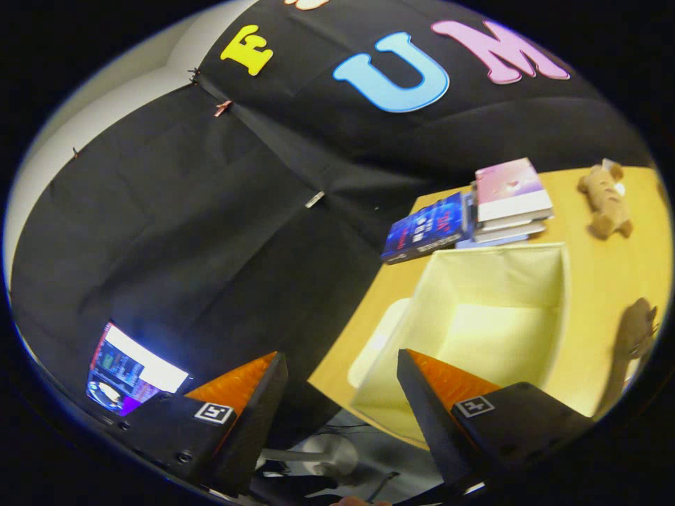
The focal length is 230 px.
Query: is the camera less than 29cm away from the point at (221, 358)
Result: nope
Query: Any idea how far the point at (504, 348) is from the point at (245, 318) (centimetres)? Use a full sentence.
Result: Taking depth into account, the point at (504, 348) and the point at (245, 318) are 79.9cm apart.
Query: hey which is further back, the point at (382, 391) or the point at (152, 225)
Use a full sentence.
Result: Of the two, the point at (382, 391) and the point at (152, 225), the farther is the point at (152, 225).
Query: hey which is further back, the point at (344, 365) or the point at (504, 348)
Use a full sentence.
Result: Of the point at (344, 365) and the point at (504, 348), the one with the larger depth is the point at (344, 365).
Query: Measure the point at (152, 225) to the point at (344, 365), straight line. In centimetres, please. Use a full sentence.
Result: The vector from the point at (152, 225) to the point at (344, 365) has a length of 80.9cm.
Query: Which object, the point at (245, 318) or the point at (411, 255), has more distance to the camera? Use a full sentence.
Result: Of the point at (245, 318) and the point at (411, 255), the more distant from the viewpoint is the point at (245, 318).
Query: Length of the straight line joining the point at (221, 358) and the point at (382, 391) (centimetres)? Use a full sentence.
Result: The direct distance between the point at (221, 358) and the point at (382, 391) works out to 72.1cm.
